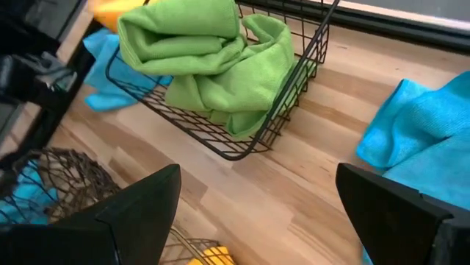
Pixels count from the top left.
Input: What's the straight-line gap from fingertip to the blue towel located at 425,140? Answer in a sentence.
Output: The gap between the jaw tips and the blue towel located at 425,140 is about 256 millimetres.
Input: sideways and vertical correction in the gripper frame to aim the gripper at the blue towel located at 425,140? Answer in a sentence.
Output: The sideways and vertical offset from the gripper's axis to the blue towel located at 425,140 is 200 millimetres right and 46 millimetres down.
